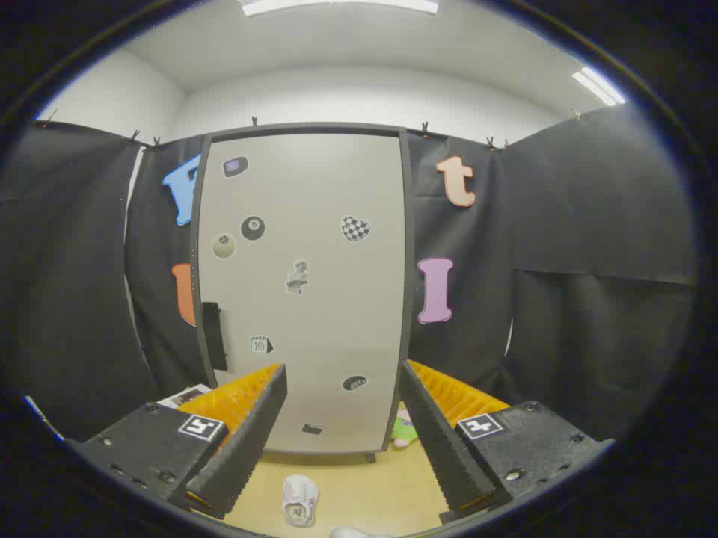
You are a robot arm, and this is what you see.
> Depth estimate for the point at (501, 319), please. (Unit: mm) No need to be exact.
1005 millimetres
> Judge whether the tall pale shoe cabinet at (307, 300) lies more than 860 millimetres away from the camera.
nope
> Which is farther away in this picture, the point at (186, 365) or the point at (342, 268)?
the point at (186, 365)
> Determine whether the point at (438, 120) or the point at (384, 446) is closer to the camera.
the point at (384, 446)
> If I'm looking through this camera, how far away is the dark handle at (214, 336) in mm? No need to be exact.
352 millimetres
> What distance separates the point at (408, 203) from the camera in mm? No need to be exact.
381 millimetres
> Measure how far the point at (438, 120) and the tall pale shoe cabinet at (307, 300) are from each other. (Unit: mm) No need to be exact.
1203 millimetres
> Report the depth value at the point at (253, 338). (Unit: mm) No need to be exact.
367 millimetres
